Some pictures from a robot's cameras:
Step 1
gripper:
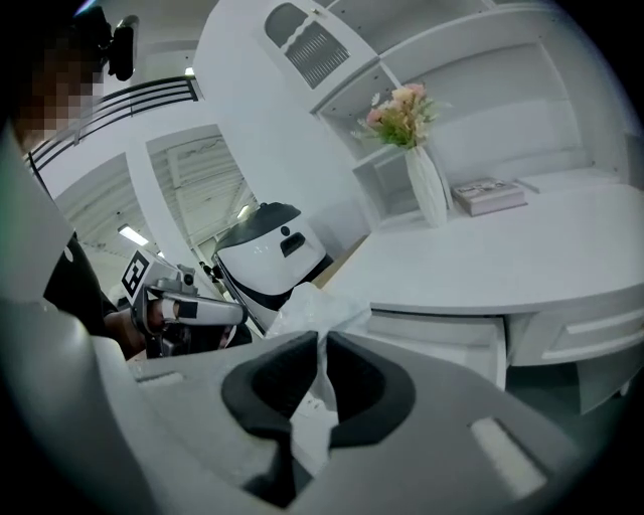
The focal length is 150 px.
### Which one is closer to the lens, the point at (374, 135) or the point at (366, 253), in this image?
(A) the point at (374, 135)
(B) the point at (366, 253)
A

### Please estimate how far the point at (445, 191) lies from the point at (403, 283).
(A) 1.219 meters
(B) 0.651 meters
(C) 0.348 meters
C

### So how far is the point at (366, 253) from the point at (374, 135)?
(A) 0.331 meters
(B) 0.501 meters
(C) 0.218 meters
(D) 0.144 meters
A

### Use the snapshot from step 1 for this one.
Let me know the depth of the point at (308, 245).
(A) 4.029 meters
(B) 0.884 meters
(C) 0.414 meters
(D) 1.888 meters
B

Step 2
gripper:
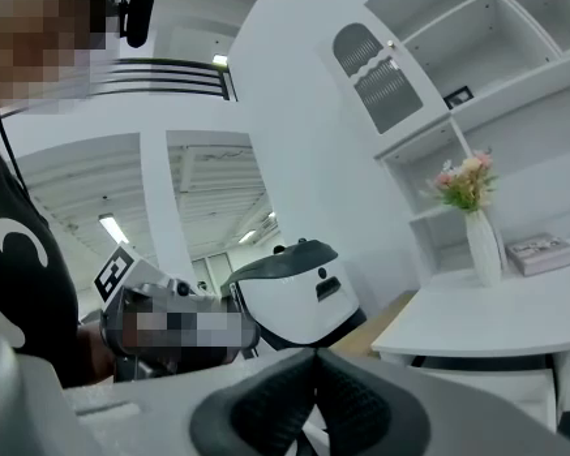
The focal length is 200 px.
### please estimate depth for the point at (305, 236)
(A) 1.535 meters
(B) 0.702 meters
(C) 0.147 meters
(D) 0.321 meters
A

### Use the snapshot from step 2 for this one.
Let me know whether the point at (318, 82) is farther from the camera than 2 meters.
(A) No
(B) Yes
A

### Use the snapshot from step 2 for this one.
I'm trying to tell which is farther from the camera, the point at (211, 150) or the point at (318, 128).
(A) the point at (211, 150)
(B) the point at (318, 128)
A

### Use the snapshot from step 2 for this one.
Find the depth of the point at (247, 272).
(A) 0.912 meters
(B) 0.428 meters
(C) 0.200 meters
A

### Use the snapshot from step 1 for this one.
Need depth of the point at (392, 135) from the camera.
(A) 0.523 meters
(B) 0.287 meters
B

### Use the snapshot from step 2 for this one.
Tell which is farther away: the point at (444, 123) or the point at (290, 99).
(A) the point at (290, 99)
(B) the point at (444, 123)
A

